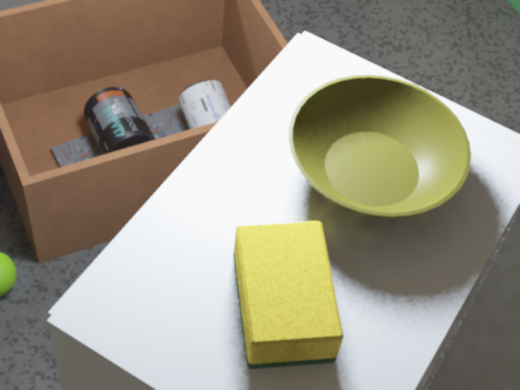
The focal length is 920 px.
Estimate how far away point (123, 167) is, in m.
1.14
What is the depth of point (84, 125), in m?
1.36
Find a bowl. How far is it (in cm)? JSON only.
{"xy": [379, 146], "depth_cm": 69.2}
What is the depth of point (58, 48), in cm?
133.6
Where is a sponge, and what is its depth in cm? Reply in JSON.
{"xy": [286, 295], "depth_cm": 57.2}
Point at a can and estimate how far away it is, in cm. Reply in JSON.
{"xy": [115, 120], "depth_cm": 124.9}
